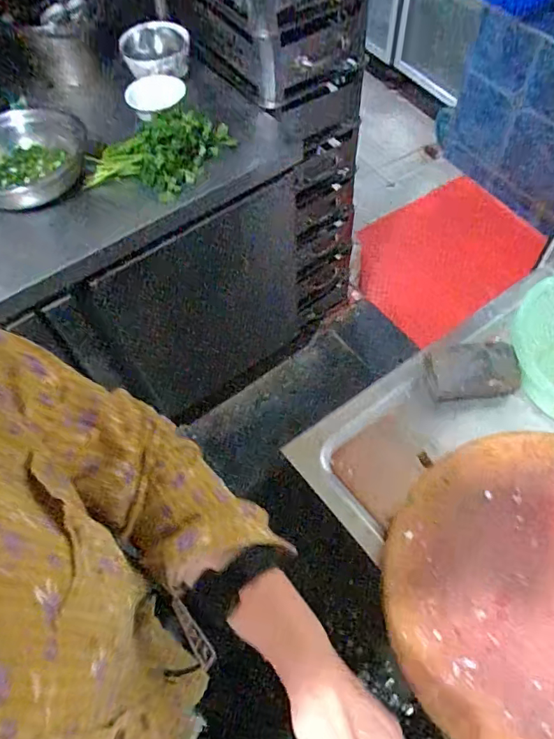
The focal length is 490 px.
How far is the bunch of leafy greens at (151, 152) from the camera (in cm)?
93.6
